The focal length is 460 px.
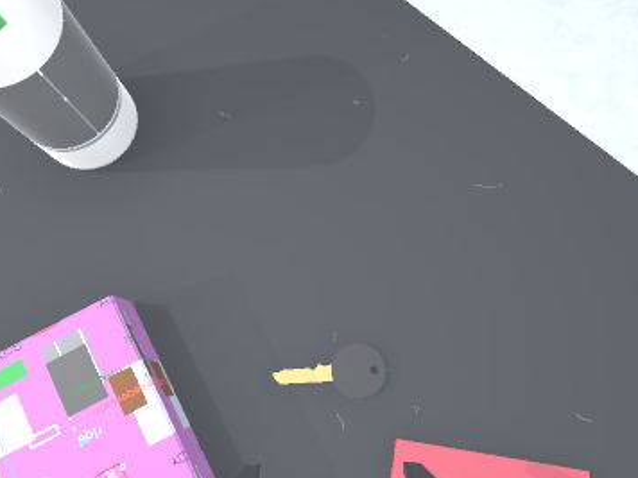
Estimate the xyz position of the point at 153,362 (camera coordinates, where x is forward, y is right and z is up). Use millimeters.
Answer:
(213, -81, -61)

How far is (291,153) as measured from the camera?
0.254m

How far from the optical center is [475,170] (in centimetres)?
25.0

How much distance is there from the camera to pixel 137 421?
0.193 meters

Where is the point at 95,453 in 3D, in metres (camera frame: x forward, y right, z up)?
(0.189, -0.100, -0.096)

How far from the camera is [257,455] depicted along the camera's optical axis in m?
0.209

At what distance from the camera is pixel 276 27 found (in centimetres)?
27.6

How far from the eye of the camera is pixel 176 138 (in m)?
0.258

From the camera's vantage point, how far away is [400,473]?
203 mm

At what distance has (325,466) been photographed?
207 millimetres
